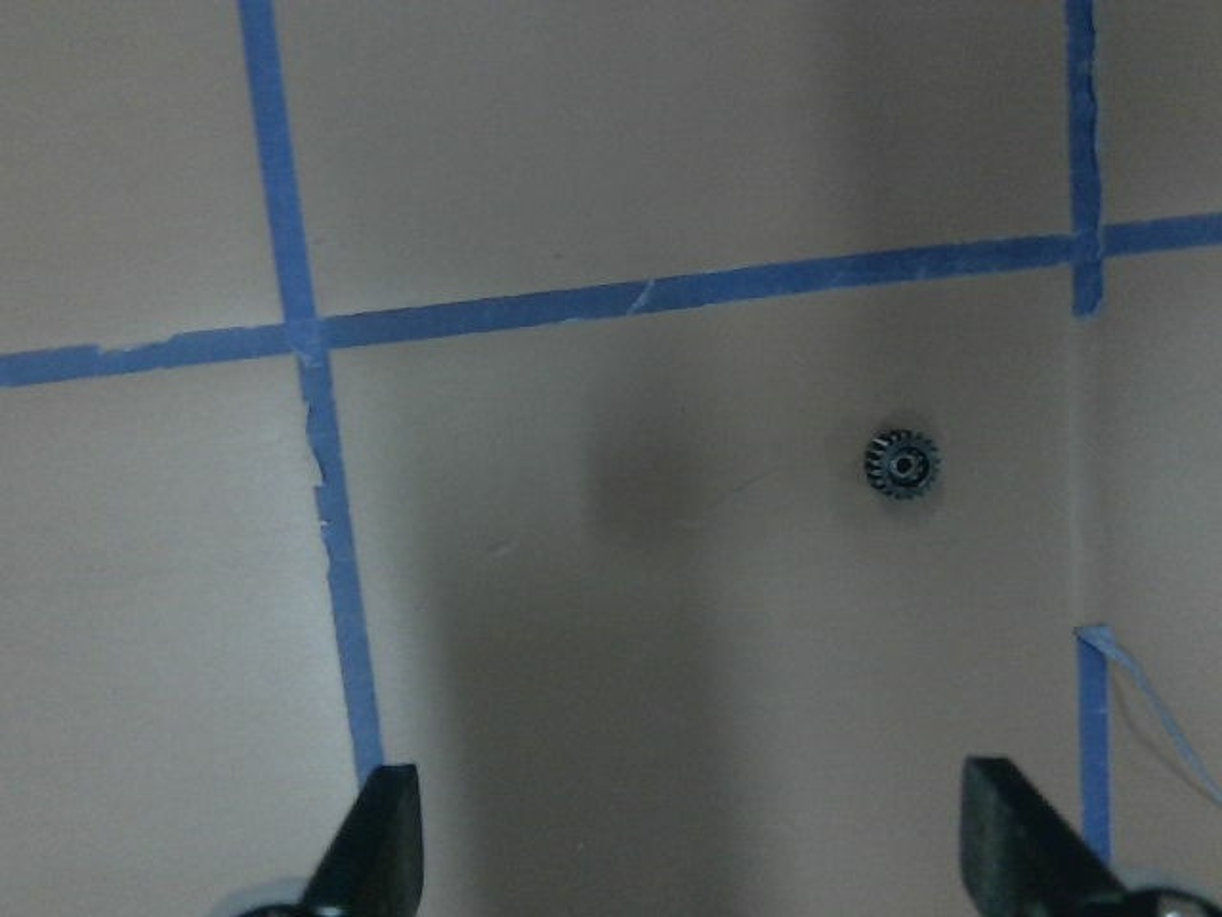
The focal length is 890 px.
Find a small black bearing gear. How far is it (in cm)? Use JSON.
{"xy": [902, 457], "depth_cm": 28.0}
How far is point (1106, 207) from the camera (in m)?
0.273
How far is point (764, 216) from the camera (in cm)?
27.1
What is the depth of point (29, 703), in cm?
28.7
